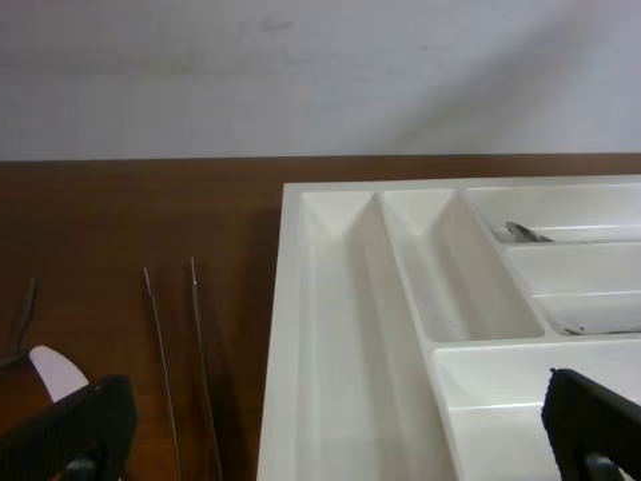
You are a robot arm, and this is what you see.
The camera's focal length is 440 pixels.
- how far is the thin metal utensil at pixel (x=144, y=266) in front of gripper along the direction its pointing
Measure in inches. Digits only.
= 10.9
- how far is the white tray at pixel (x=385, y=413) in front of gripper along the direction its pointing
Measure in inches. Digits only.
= 5.1
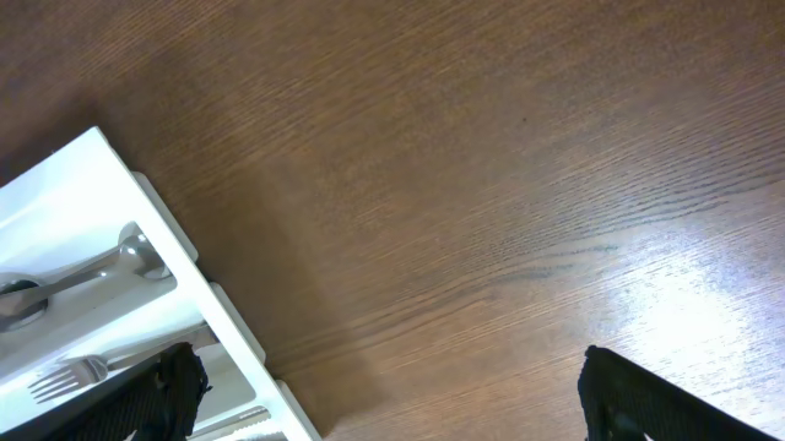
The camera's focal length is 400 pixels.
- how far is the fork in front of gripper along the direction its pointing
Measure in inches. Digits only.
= 7.3
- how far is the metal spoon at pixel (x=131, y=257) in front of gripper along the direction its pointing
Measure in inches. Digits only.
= 8.2
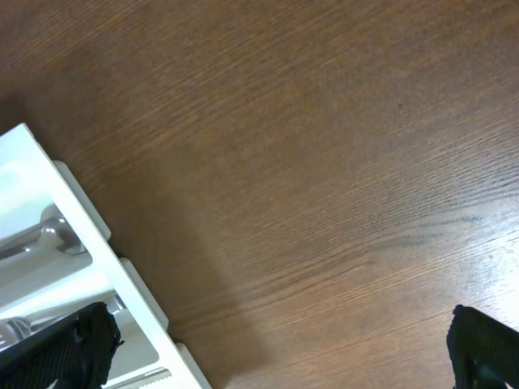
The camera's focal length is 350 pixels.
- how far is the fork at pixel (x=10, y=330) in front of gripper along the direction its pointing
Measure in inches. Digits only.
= 7.0
